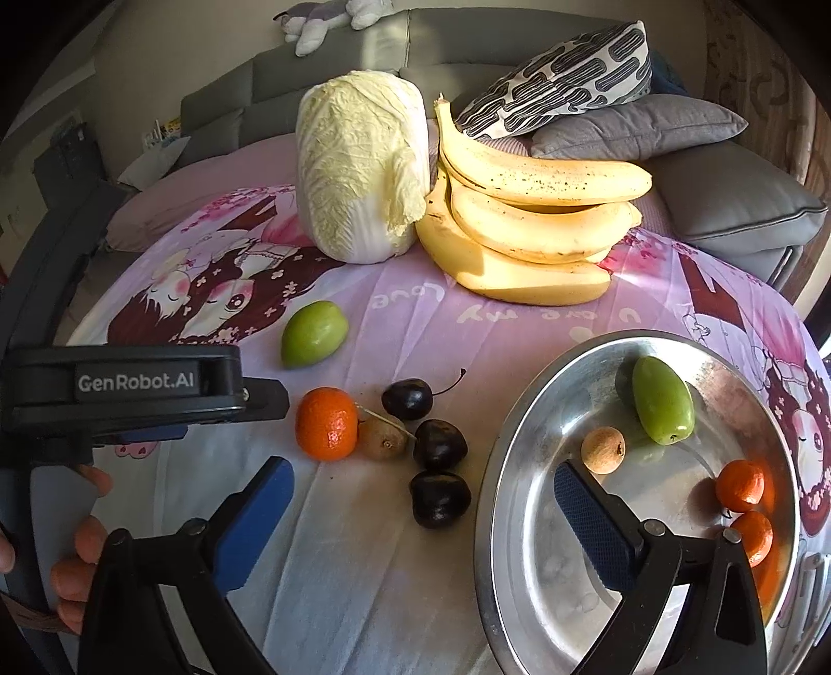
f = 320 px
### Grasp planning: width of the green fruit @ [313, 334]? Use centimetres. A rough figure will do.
5 cm

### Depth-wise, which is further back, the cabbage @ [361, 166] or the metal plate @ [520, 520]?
the cabbage

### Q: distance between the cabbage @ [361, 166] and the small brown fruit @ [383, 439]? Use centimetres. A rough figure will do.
17 cm

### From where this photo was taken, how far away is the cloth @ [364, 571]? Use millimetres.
132 mm

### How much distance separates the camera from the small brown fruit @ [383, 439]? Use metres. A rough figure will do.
0.16 m

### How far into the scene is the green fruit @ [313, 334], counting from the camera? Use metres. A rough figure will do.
0.20 m

